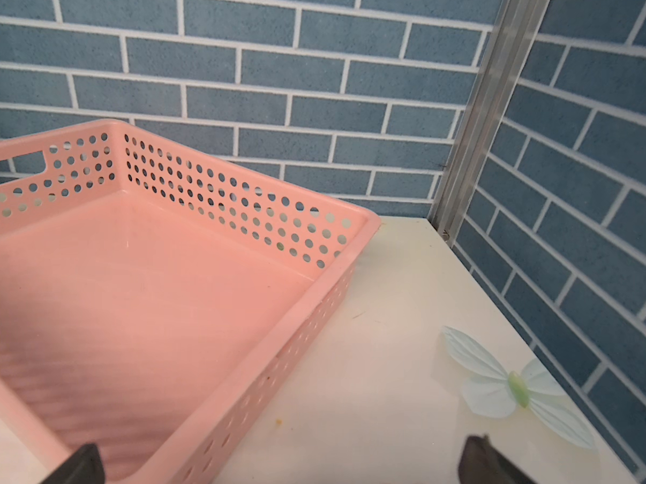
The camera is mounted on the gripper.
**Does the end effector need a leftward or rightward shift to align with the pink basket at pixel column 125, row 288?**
left

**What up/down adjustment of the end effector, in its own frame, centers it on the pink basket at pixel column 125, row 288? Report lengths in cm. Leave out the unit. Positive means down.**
8.5

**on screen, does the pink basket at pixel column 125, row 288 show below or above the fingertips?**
above

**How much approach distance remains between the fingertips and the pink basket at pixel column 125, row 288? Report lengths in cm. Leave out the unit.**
20.6

